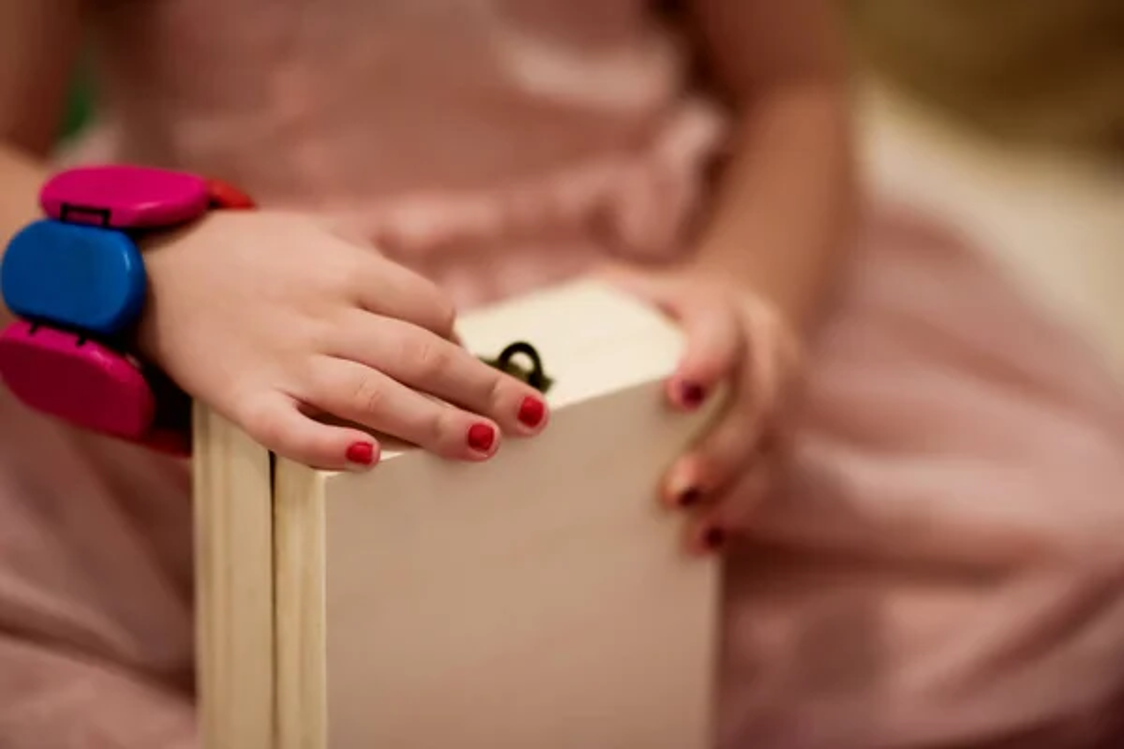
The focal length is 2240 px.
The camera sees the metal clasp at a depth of 63.4 cm.
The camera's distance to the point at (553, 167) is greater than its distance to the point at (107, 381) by 17.1 cm.
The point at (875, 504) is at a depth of 75.8 cm.
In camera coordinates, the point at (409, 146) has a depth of 75.0 cm.
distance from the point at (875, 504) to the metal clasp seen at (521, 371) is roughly 17.7 cm
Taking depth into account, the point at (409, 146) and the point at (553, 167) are 5.7 cm apart.
